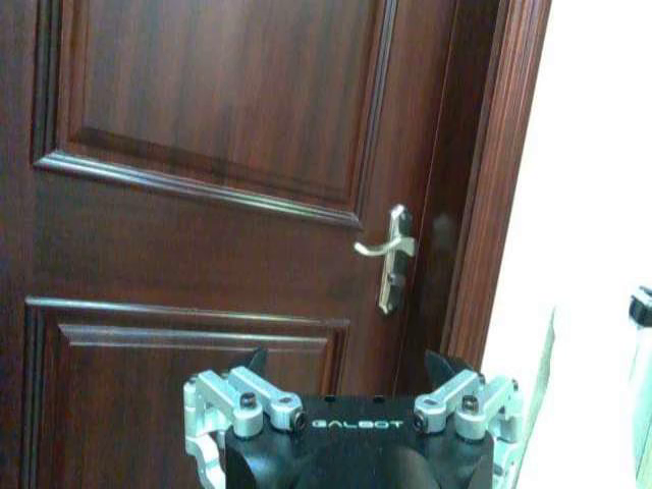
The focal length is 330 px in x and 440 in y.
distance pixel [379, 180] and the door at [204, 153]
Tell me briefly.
Straight line: 26.9 cm.

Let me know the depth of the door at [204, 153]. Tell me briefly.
Roughly 44.4 cm.

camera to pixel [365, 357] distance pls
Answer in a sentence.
I'd say 57.9 cm.

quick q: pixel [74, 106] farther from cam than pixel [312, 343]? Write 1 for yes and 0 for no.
0

